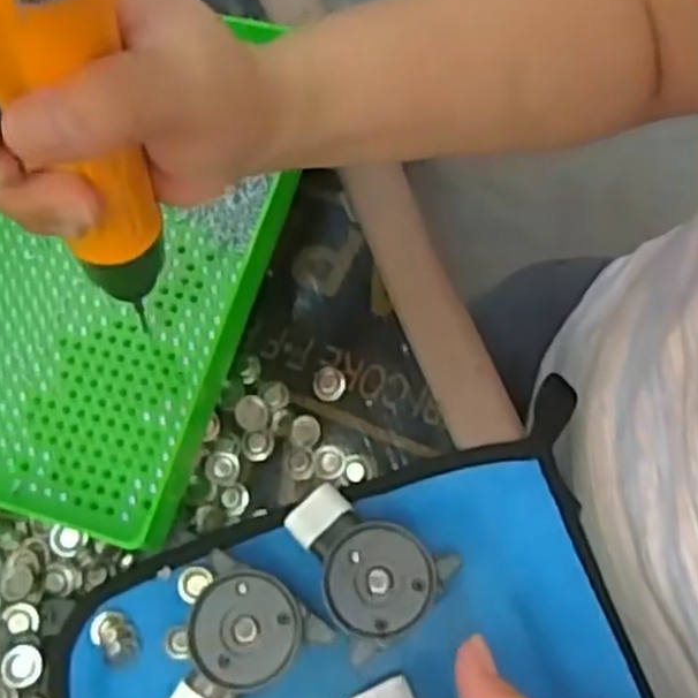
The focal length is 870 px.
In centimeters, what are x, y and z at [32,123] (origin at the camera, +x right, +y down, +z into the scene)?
(-7.3, -5.2, 20.1)

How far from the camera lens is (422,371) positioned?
15.36 inches

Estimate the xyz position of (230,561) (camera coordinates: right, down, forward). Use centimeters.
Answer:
(-4.7, 8.5, 35.3)

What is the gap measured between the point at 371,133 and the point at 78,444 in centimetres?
18.2

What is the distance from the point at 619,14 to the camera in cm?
33.0

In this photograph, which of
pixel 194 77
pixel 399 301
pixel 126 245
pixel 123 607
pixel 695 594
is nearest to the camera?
pixel 194 77

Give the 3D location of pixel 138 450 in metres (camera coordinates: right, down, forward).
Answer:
(-0.089, 0.043, 0.371)

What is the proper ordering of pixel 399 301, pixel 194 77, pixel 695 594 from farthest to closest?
pixel 399 301
pixel 695 594
pixel 194 77

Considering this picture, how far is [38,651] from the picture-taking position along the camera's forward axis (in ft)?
1.170

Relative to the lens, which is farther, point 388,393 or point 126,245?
point 388,393

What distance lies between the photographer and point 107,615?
1.176ft

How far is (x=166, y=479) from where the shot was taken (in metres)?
0.364

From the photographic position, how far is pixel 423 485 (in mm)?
368

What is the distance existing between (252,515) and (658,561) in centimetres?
16.4

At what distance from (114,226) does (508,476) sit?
188 millimetres

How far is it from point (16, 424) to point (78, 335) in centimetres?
4.6

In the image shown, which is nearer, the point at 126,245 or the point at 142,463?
the point at 126,245

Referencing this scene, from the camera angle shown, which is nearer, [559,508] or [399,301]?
[559,508]

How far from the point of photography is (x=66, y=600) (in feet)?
1.202

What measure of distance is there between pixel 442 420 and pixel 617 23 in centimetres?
17.6

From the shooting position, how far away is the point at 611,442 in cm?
37.7

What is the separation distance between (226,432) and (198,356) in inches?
1.40

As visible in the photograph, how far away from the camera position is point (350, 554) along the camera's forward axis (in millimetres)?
343
